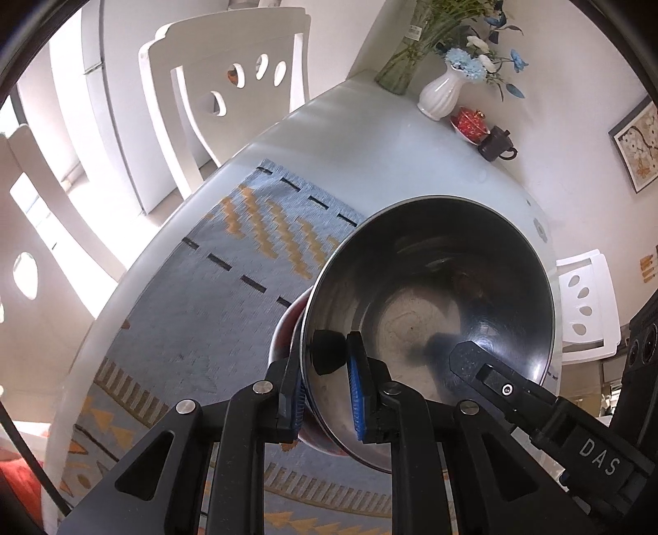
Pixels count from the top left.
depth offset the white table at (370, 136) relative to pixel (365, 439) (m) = 0.313
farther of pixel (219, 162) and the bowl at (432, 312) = pixel (219, 162)
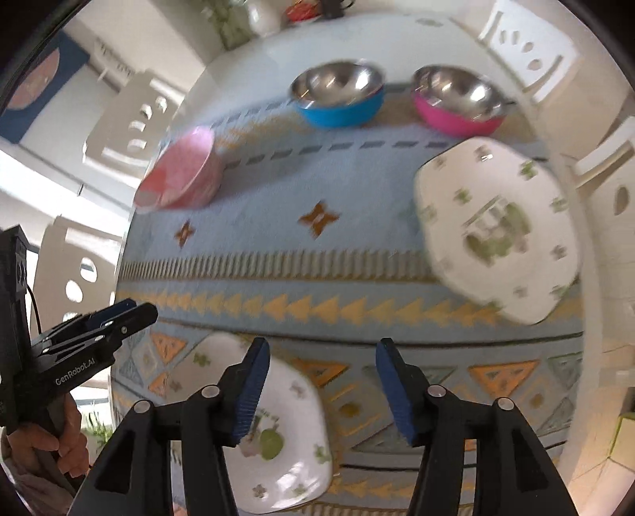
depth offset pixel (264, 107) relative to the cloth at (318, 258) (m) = 0.076
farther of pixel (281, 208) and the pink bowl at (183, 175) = pink bowl at (183, 175)
